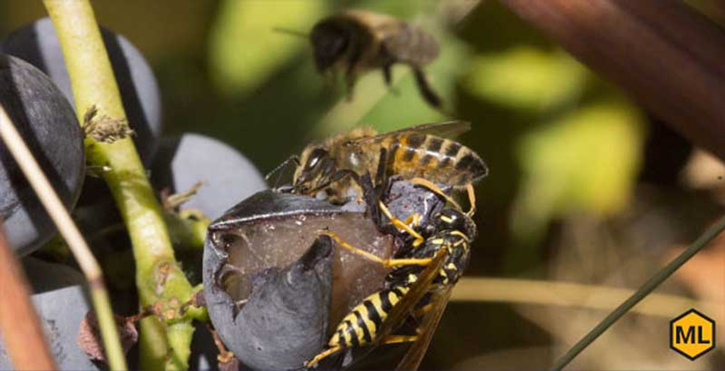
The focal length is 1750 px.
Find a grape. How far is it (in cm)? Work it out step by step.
Position in the image: (206, 170)
Edge pixels: (156, 155), (265, 187)
Size in pixels = √((265 − 156)² + (187 − 155)²) = 114 px
True size ≈ 1.1 cm
Depth = focal length × true size ÷ size in pixels = 1750 × 1.1 ÷ 114 = 16.9 cm
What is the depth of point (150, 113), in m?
0.163
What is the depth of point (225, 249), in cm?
13.4
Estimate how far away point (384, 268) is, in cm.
13.6
